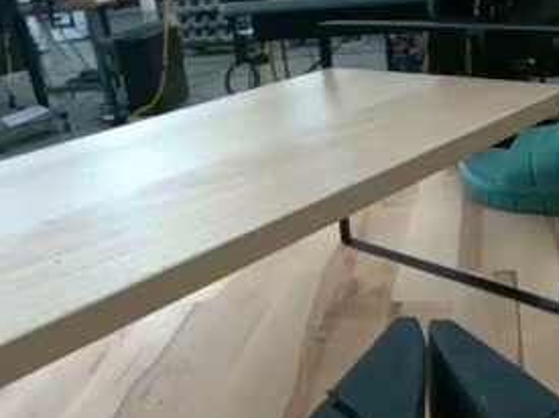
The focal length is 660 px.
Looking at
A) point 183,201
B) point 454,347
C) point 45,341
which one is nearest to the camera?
point 454,347

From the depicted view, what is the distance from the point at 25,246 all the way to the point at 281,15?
0.981 m

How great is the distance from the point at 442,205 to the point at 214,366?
0.268 metres

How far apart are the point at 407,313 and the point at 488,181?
201 mm

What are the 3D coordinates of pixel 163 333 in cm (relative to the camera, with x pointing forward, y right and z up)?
(46.4, -7.8, -8.6)

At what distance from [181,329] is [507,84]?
0.886 feet

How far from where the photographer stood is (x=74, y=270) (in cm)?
22.4

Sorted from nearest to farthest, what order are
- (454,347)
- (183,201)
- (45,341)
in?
(454,347) < (45,341) < (183,201)

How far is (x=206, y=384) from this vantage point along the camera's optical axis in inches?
15.92

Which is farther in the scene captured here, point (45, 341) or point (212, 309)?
point (212, 309)

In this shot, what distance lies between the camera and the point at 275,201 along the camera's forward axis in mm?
257

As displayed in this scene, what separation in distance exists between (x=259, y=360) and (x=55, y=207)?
182 mm

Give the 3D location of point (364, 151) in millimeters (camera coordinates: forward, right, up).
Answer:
(304, 40, 27)

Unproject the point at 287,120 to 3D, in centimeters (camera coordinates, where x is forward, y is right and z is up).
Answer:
(37.2, 0.6, 4.9)

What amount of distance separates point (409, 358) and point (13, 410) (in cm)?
38.6

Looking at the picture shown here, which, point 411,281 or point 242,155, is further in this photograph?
point 411,281

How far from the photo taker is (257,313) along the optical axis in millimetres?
466

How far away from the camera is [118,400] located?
405mm

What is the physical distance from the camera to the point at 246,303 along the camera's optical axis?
48.0 cm

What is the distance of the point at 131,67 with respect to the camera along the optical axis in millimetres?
4005

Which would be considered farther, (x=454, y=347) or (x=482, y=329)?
(x=482, y=329)

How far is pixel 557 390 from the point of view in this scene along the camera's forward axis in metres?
0.344

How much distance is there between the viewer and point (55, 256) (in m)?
0.237
